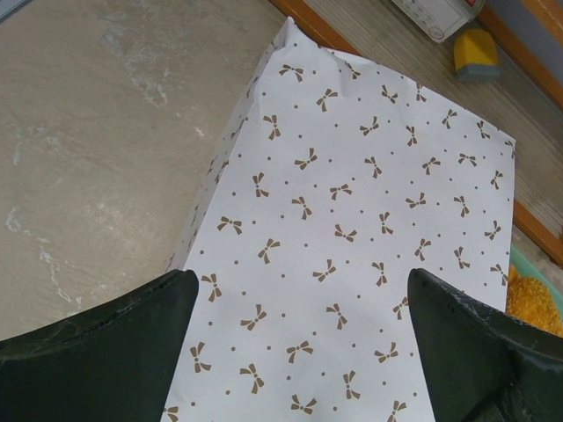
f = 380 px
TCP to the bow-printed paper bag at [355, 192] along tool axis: 12.7 centimetres
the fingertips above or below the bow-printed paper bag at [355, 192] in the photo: Below
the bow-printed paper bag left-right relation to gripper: Right
